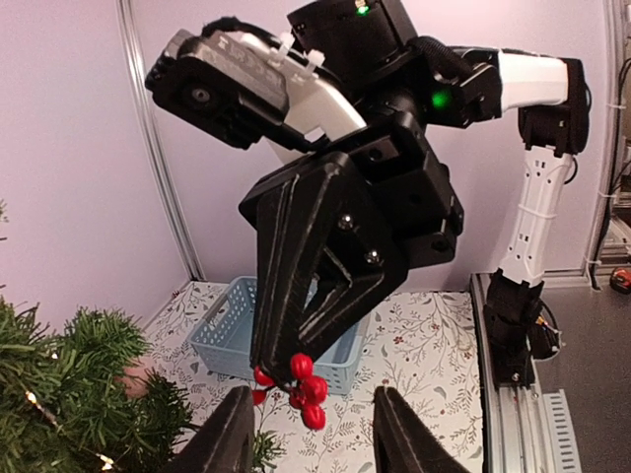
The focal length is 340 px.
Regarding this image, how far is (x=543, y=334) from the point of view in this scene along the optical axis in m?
0.488

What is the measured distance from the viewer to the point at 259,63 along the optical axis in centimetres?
11.8

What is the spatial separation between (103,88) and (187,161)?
0.280 m

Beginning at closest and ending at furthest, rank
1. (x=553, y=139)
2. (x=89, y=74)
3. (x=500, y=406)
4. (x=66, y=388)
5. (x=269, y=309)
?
(x=269, y=309), (x=66, y=388), (x=553, y=139), (x=500, y=406), (x=89, y=74)

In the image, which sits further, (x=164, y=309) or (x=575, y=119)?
(x=164, y=309)

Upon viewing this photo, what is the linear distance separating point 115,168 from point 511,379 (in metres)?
0.878

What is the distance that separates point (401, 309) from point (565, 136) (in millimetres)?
445

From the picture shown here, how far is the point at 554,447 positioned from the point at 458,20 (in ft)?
2.288

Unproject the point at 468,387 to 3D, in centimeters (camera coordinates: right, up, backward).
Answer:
(24.2, -24.1, -44.4)

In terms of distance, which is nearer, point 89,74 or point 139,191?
point 89,74

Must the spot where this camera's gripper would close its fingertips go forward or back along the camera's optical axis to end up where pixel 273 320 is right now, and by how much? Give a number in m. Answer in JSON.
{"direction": "forward", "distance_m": 0.019}

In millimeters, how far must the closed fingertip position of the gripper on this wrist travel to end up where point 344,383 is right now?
413

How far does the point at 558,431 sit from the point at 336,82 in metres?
0.515

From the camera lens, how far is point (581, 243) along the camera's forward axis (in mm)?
582

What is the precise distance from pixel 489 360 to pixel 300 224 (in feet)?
1.681

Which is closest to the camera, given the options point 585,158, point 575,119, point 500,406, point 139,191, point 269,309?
point 269,309

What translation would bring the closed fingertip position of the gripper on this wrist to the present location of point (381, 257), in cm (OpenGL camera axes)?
(2.9, 4.1, -4.7)

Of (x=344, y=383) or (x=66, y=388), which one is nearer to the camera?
(x=66, y=388)

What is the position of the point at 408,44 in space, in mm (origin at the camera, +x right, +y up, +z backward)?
(61, 119, -186)

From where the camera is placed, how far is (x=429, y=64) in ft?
0.626

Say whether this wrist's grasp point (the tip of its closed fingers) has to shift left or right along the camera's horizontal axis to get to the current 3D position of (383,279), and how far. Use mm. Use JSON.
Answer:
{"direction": "right", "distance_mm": 30}

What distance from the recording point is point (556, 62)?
281mm

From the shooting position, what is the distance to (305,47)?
18.0 cm

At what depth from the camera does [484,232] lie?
652 mm

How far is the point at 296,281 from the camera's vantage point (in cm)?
11.6

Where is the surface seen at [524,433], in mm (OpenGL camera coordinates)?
(293, -279, -345)

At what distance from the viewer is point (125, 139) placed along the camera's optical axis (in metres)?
0.693
